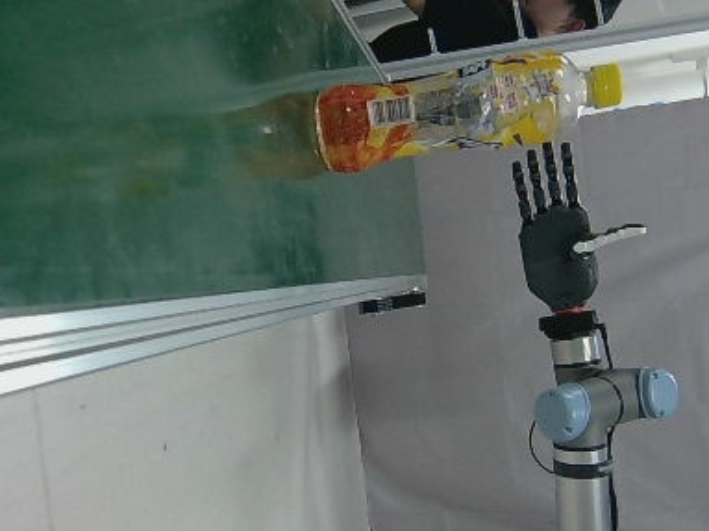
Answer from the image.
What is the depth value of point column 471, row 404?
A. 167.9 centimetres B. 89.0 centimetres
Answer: A
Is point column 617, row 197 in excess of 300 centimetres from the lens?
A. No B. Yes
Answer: A
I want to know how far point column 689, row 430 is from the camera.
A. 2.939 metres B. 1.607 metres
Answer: B
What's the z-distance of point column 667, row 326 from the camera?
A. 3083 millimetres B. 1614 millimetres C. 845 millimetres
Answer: B
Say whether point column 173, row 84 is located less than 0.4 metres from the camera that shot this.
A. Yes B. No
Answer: A
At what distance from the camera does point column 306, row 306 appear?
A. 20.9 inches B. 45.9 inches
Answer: A
